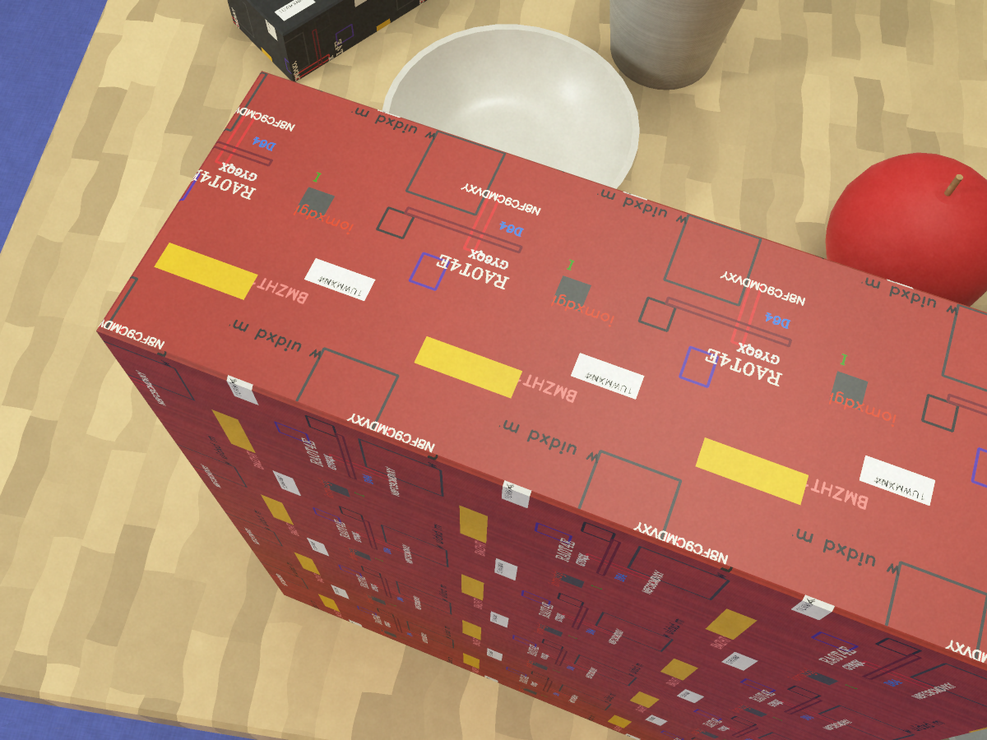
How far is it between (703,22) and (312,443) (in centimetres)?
30.9

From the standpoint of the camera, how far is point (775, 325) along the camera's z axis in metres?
0.185

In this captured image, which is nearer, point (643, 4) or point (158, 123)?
point (643, 4)

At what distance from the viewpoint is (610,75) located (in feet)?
1.449

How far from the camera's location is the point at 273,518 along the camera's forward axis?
26.3cm

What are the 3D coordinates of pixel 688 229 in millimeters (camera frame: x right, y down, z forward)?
(37, -27, 194)

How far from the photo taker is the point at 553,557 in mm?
197

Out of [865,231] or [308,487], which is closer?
[308,487]

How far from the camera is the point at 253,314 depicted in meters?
0.184

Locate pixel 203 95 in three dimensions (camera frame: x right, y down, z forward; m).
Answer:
(-0.132, -0.125, 0.466)

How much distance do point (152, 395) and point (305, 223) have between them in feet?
0.159

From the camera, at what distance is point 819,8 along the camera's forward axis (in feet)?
1.631

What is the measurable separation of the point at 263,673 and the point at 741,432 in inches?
9.43

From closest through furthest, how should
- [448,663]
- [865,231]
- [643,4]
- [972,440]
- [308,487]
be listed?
[972,440] < [308,487] < [448,663] < [865,231] < [643,4]

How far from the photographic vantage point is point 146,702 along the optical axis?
35.3 cm

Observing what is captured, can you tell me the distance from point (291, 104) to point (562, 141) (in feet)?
0.869

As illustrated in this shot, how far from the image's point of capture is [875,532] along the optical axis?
0.169 m

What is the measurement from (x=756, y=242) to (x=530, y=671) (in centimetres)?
17.2

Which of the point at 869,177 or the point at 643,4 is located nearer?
the point at 869,177

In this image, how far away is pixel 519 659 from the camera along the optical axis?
0.304 metres

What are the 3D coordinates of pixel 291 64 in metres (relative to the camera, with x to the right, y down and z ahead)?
(-0.091, -0.137, 0.459)

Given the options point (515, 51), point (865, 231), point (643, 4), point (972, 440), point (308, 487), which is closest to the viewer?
point (972, 440)
